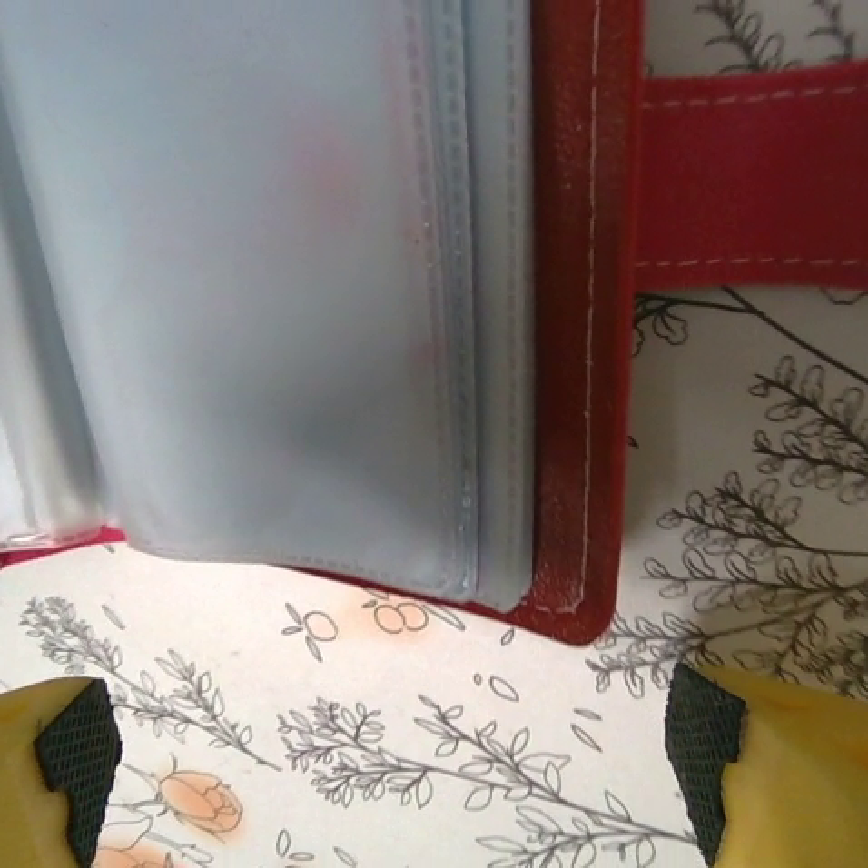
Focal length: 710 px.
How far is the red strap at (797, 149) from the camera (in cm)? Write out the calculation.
Real size ≈ 2.1 cm
Endpoints: (797, 71), (797, 284)
Apparent size = 284 - 71 = 213 px
Distance = focal length * real size / apparent size = 710 * 2.1 / 213 = 7.0 cm
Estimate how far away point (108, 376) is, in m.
0.10
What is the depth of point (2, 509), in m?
0.11
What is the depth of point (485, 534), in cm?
8.9
